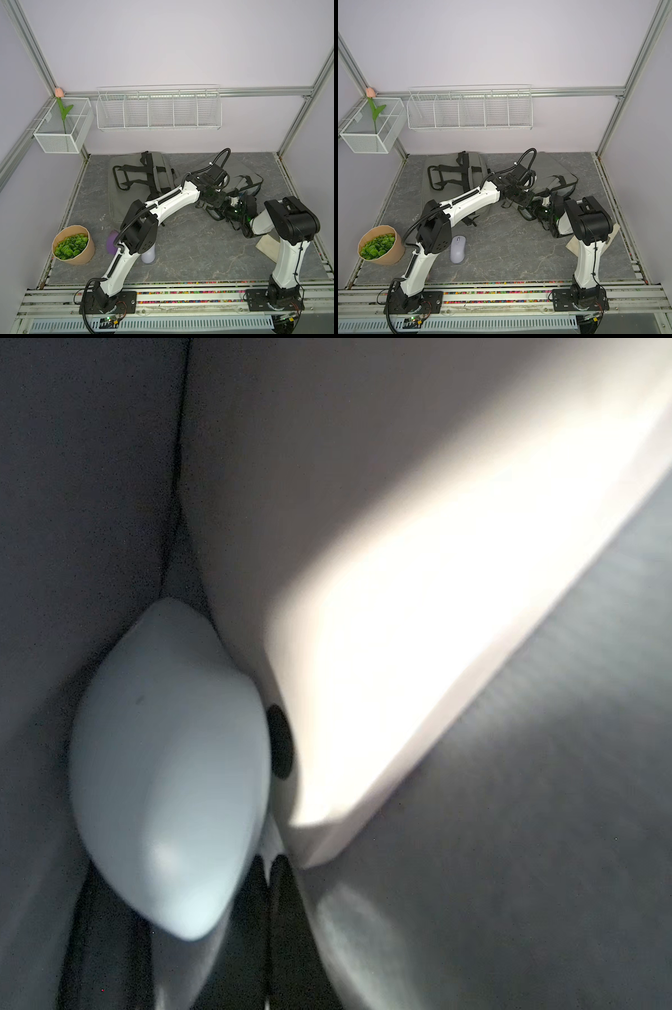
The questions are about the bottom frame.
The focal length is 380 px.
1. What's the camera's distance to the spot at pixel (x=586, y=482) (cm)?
It's roughly 4.7 cm from the lens.
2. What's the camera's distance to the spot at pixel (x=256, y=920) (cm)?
It's roughly 7.5 cm from the lens.
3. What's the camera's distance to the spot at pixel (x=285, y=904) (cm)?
It's roughly 7.9 cm from the lens.
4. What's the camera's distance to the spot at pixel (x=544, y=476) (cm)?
It's roughly 4.7 cm from the lens.
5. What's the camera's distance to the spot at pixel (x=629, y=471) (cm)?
It's roughly 4.7 cm from the lens.
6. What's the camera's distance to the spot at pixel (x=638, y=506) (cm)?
It's roughly 4.8 cm from the lens.
